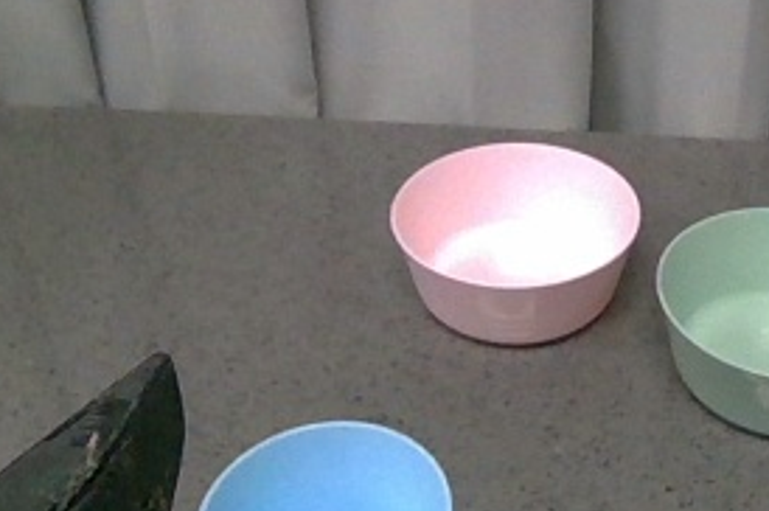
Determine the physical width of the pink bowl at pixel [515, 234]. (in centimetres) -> That'd be about 11.2 centimetres.
